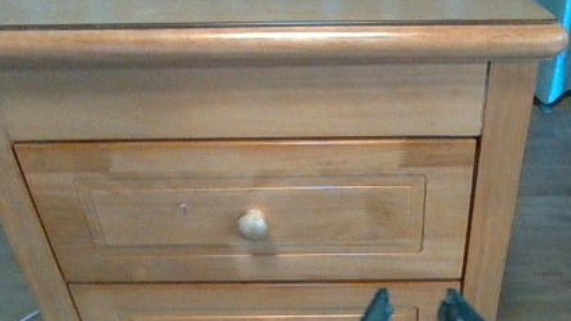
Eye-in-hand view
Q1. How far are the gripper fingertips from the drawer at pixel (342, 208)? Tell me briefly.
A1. 36.8 cm from the fingertips.

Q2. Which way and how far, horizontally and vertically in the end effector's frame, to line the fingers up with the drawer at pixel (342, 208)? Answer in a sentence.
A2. It's 2.4 cm to the left and 18.6 cm down in the gripper's frame.

